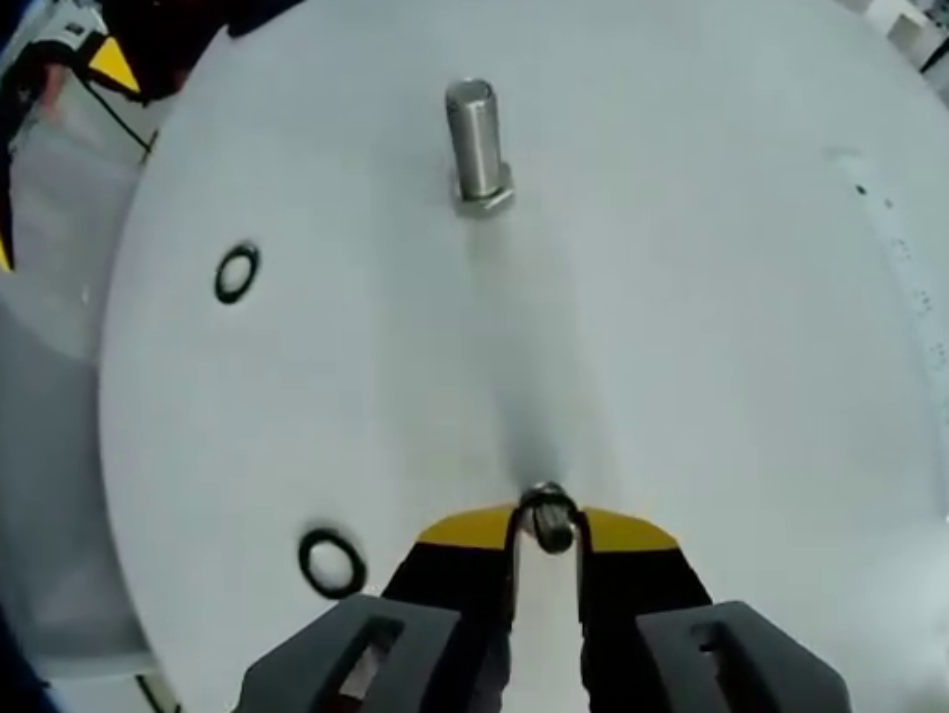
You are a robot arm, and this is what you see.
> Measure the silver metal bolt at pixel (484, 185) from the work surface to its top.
Around 6.7 centimeters.
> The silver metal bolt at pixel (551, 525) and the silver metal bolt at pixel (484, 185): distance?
Around 14.0 centimeters.
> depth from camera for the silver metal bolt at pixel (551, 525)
Around 11.6 centimeters.
